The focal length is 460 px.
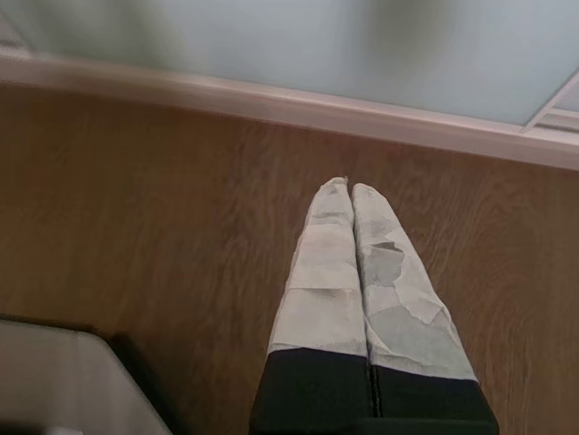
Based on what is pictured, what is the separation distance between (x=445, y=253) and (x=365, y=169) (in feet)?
0.652

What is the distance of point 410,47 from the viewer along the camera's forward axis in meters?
0.609

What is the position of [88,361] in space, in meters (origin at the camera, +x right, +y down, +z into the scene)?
(-0.205, 0.147, 0.479)

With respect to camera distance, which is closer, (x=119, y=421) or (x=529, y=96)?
(x=119, y=421)

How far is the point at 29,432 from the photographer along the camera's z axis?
458 millimetres

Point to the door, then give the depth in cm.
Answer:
[289, 27], 61.7 cm

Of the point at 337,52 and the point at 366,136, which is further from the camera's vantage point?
the point at 366,136

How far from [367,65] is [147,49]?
1.111 feet

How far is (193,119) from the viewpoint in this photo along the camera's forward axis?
842 millimetres

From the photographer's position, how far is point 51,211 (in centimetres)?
79.2

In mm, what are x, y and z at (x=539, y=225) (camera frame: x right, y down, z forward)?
(434, 14, 784)

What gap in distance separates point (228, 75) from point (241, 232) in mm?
257

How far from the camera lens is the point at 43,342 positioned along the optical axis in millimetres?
480

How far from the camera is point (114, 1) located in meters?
0.626

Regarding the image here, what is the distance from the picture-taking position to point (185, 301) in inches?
29.47

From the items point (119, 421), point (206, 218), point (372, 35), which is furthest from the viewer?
point (206, 218)

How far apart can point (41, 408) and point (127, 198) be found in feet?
1.316

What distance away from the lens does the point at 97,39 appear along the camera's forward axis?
2.350 feet
